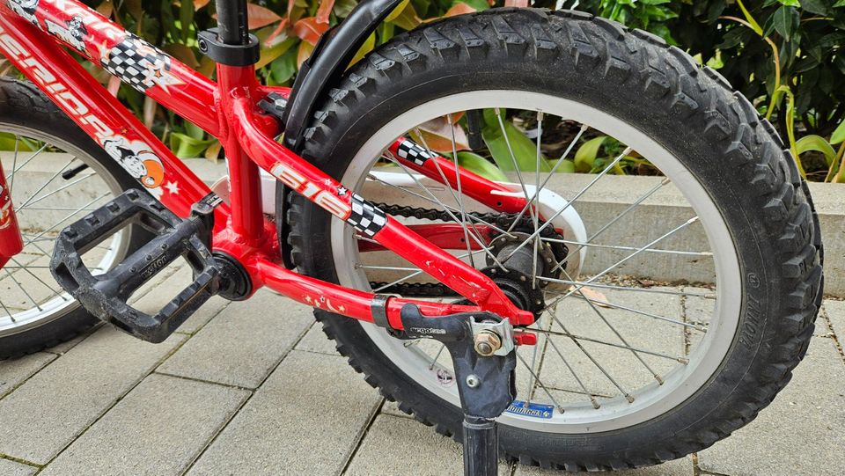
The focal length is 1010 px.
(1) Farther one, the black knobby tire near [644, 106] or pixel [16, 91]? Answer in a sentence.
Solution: Pixel [16, 91], it's more distant.
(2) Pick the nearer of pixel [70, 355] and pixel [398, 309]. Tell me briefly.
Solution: Should be pixel [398, 309].
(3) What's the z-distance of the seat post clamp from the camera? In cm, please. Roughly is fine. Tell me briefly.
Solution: About 80 cm from the camera.
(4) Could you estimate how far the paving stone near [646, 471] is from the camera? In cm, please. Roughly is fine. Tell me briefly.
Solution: Close to 88 cm.
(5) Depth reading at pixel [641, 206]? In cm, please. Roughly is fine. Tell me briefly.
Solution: Estimated at 113 cm.
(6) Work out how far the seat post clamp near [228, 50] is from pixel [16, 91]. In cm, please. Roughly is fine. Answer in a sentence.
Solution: It's about 31 cm.
